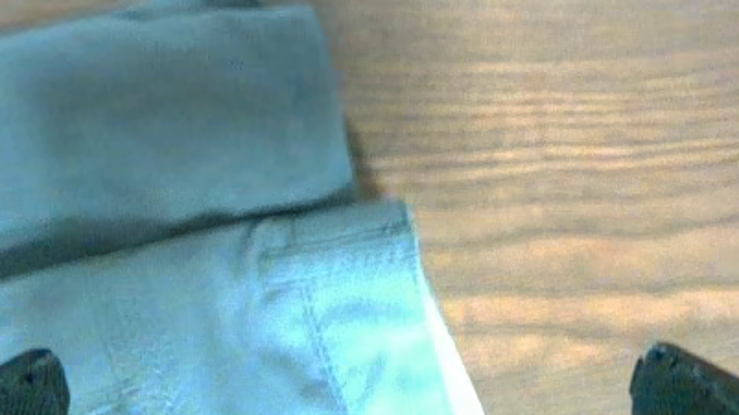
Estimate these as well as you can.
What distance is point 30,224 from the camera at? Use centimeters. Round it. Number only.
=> 20
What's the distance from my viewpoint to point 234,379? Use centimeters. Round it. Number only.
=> 21
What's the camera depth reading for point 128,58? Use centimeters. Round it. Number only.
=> 21
